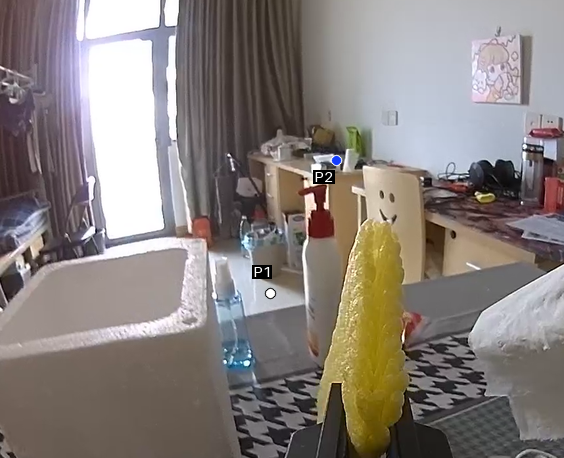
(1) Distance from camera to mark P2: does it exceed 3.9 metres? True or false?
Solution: False
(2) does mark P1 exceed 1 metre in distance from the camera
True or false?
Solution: True
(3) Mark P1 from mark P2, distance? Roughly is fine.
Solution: 0.9 metres
